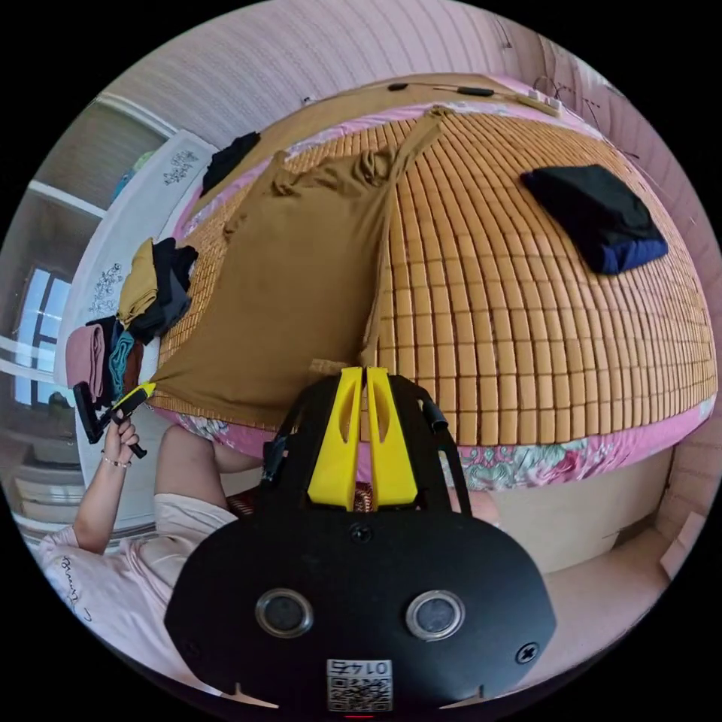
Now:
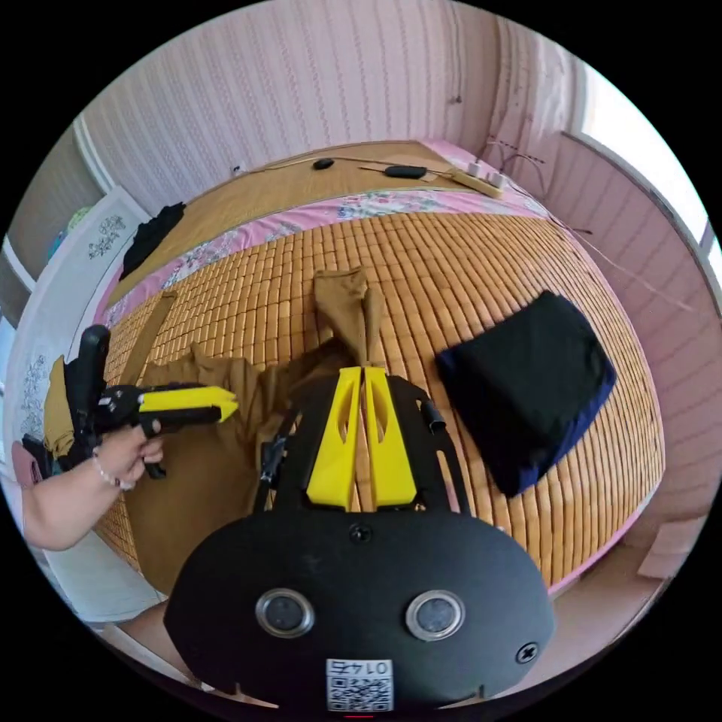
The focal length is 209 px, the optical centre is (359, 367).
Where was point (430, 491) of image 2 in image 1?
on the gripper
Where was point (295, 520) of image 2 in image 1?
on the gripper
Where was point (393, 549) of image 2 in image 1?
on the gripper
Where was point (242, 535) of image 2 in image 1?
on the gripper
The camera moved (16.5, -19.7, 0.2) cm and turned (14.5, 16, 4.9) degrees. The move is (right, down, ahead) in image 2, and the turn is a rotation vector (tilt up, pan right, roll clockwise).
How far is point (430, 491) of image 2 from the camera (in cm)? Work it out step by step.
In image 1: it moves with the camera, so can't triangulate
Depth ≈ 5.8 cm
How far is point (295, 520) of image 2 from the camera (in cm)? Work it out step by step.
In image 1: it moves with the camera, so can't triangulate
Depth ≈ 4.6 cm
